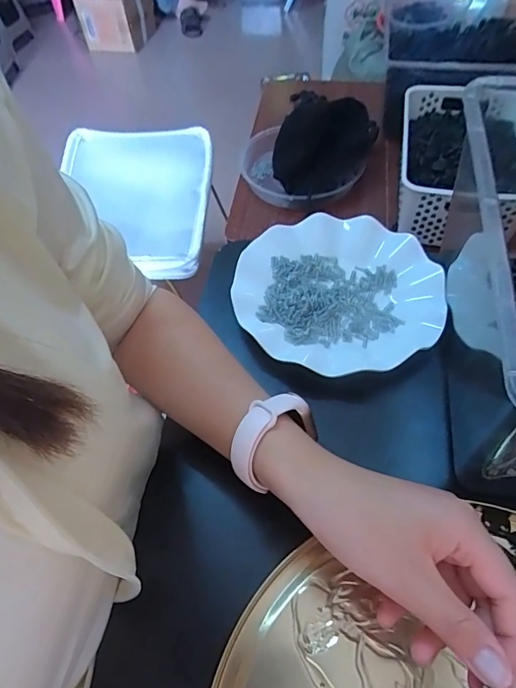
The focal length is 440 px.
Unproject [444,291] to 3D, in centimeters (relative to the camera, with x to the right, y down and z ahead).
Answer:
(16.5, -4.4, 39.2)

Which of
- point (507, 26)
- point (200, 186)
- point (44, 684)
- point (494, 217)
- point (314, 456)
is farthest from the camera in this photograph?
point (200, 186)

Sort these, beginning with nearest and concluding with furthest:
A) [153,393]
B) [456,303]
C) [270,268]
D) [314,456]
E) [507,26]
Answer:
1. [314,456]
2. [153,393]
3. [456,303]
4. [270,268]
5. [507,26]

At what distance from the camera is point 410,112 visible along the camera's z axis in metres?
0.889

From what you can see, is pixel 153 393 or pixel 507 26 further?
pixel 507 26

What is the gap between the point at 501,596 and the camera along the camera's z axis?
0.193 m

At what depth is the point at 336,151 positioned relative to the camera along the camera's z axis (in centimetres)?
85.7

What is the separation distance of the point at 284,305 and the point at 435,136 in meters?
0.612

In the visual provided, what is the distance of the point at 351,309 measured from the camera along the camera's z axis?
1.333 feet

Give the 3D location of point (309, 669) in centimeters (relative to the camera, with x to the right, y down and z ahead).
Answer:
(3.1, 19.3, 23.9)

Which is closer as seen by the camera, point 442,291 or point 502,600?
point 502,600

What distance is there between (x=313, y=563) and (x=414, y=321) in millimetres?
218

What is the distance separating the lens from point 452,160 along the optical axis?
2.441 feet

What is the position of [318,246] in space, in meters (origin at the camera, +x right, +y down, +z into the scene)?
(0.061, -0.094, 0.449)

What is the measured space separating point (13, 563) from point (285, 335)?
10.48 inches

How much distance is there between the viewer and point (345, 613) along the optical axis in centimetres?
25.9

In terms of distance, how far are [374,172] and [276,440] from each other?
800 millimetres

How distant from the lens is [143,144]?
142.0 cm

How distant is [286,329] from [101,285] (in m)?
0.167

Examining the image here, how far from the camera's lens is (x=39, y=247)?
0.202 m

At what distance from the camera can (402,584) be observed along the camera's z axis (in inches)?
7.73

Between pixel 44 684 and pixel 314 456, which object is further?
pixel 314 456

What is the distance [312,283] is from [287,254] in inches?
1.60
